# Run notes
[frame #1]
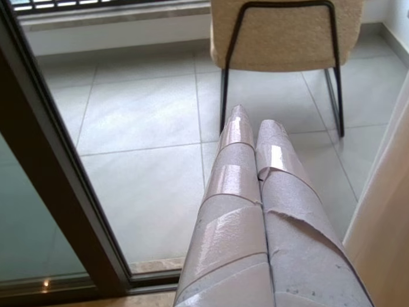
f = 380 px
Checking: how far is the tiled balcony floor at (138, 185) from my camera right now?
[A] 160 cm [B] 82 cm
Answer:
A
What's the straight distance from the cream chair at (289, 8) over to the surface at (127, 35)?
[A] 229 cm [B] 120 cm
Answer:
B
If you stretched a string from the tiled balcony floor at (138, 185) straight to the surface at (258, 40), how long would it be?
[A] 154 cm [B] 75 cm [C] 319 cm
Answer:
B
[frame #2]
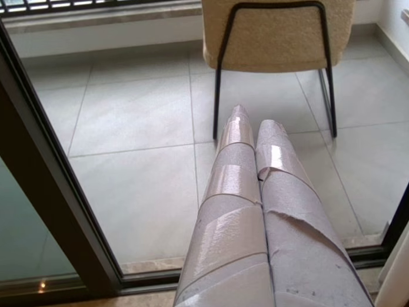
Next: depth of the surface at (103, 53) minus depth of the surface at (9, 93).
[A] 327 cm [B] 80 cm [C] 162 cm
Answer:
C
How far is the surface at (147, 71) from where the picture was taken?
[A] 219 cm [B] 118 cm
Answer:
A
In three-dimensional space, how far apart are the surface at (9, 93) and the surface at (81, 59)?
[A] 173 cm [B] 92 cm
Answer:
A
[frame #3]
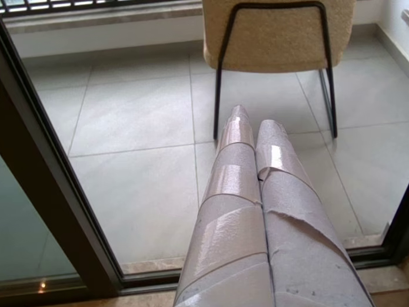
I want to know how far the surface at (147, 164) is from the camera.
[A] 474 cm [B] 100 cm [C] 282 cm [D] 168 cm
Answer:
D
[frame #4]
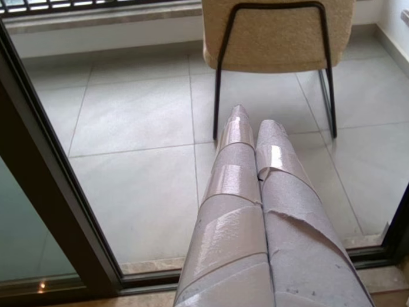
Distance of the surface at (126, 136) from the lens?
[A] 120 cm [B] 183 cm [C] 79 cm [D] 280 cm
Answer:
B
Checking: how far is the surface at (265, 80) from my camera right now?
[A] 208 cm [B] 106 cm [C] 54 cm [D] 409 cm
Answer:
A
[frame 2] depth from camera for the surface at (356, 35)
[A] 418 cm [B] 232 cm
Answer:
B
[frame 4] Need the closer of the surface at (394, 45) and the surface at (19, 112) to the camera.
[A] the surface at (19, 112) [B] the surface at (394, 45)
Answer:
A
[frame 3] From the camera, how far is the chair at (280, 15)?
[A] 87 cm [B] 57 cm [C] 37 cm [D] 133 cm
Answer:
D
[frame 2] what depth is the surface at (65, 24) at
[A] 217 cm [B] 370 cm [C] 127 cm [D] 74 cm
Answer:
A
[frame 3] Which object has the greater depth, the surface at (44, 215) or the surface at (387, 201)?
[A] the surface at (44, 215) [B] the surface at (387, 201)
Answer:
B
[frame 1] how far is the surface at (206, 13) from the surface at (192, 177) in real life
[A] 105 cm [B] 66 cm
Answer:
A
